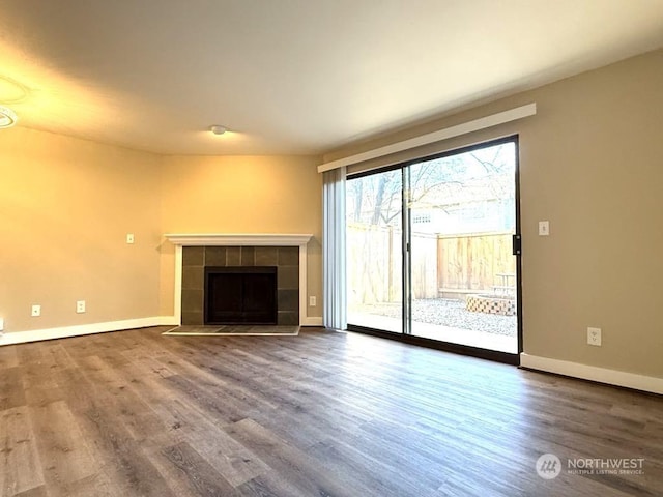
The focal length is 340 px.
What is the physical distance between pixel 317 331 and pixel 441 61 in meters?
3.07

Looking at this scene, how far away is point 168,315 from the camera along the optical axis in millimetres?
4586

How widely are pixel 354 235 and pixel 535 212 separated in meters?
2.12

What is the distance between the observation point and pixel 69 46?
87.5 inches

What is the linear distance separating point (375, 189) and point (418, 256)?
992mm

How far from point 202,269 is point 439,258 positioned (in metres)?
2.99

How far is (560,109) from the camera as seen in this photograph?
2639 millimetres

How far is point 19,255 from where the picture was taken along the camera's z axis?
3.62 m

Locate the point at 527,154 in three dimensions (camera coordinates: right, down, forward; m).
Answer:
(1.61, -0.77, 2.80)

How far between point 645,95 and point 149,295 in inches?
208

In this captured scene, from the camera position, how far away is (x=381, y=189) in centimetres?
405

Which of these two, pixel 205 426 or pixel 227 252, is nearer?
pixel 205 426

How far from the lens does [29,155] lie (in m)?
3.67

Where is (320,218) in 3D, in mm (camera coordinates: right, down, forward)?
(-146, -395, 4578)

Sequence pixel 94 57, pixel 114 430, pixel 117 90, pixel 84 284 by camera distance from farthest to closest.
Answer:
pixel 84 284
pixel 117 90
pixel 94 57
pixel 114 430

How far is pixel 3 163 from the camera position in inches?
139

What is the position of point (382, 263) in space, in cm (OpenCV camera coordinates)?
(61, 18, 407)

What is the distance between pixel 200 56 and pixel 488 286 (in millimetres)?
2986

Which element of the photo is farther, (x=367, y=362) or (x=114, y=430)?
(x=367, y=362)

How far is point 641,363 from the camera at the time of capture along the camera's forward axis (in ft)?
7.47

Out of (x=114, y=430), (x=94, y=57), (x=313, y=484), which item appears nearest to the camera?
(x=313, y=484)

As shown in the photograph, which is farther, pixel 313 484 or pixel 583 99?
pixel 583 99

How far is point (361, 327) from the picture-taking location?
4145 mm
